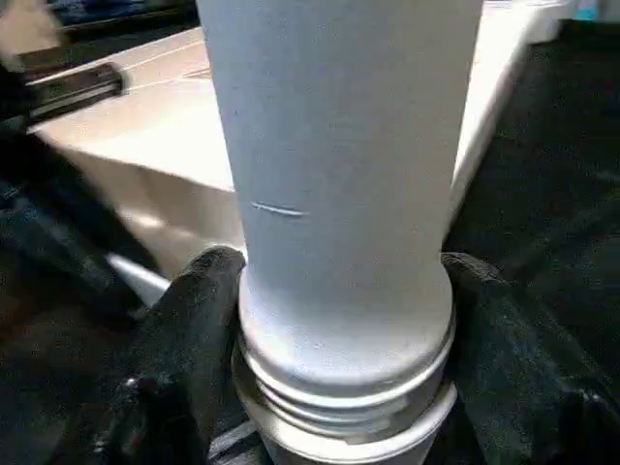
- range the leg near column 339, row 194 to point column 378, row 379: 35 mm
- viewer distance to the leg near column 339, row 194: 51 mm
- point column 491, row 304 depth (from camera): 70 mm
